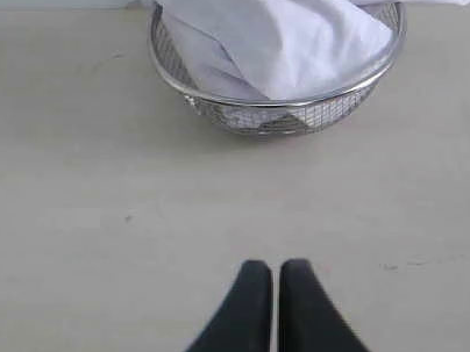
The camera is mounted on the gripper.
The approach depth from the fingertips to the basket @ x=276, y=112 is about 26.8 cm.
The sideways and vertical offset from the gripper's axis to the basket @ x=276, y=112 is 0.2 cm to the left and 4.0 cm down.
